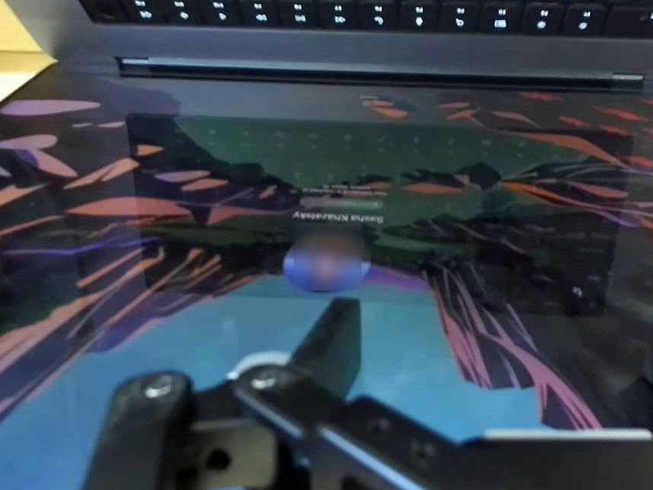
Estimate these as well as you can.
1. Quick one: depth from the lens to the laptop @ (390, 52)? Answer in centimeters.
About 27.8 cm.
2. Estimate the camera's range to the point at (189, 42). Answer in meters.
0.296 m.
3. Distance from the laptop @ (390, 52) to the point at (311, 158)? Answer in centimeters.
Somewhere around 7.5 cm.
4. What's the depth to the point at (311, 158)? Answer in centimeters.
It's 25.0 cm away.
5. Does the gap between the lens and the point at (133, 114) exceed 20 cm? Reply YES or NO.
YES.
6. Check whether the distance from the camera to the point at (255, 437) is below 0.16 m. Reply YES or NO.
YES.
